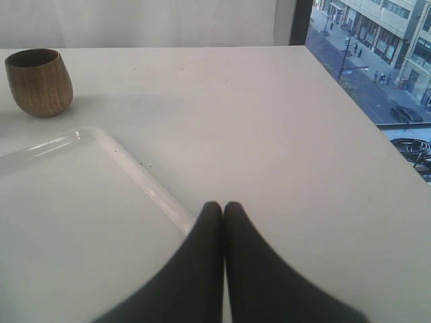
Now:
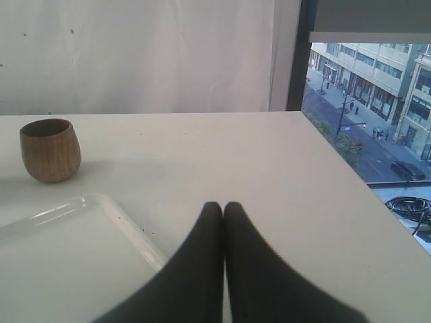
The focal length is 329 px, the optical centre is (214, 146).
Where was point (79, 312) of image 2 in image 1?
[79, 240]
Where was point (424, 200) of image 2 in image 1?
[422, 142]
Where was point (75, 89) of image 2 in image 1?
[63, 20]
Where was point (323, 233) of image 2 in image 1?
[325, 167]
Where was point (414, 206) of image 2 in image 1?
[412, 148]
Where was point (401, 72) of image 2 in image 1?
[409, 12]
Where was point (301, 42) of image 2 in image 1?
out of view
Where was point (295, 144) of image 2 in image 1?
[299, 81]
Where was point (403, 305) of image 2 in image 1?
[403, 235]
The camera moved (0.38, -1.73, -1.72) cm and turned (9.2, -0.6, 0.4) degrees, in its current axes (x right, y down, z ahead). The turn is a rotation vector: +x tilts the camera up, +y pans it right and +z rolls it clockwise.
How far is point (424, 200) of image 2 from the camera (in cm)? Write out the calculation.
Same point in image 1: (422, 142)
Lens distortion: small
Corrected for the turn = (422, 142) rotated by (-9.2, 0.6, -0.4) degrees = (429, 194)
Disparity in y = 194 - 200 = -6 px, too small to triangulate
Depth by eye ≈ 139.6 cm
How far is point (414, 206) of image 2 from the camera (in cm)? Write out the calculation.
Same point in image 1: (412, 148)
Lens distortion: small
Corrected for the turn = (412, 148) rotated by (-9.2, 0.6, -0.4) degrees = (420, 200)
Disparity in x = 420 - 414 = 6 px, too small to triangulate
Depth by eye ≈ 135.3 cm
